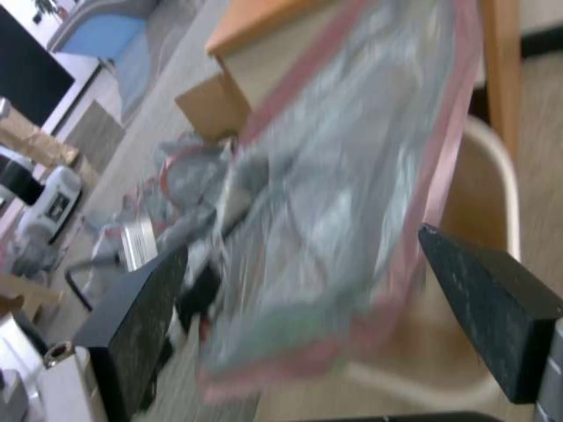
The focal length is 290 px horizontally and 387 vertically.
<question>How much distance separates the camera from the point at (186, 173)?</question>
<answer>0.92 metres</answer>
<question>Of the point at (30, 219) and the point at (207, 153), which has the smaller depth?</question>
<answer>the point at (207, 153)</answer>
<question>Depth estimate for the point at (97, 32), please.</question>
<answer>4.54 metres</answer>
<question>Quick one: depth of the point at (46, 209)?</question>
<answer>2.22 metres</answer>
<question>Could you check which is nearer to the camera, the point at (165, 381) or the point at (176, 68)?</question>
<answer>the point at (165, 381)</answer>
